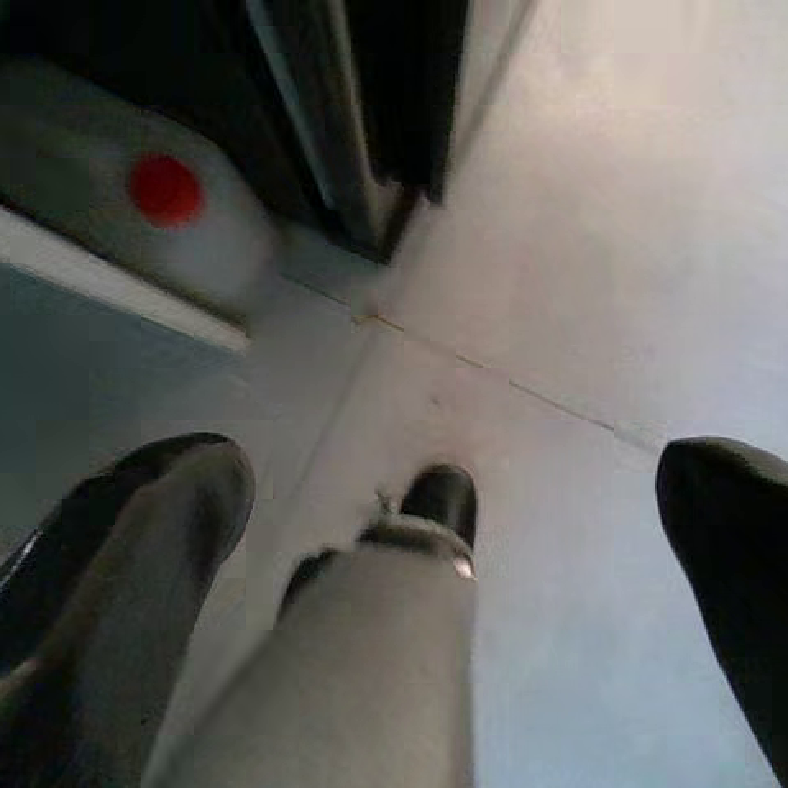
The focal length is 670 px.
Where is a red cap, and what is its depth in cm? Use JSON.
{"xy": [168, 187], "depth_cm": 43.3}
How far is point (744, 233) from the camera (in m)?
0.628
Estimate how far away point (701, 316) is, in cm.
62.5
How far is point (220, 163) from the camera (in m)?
0.455
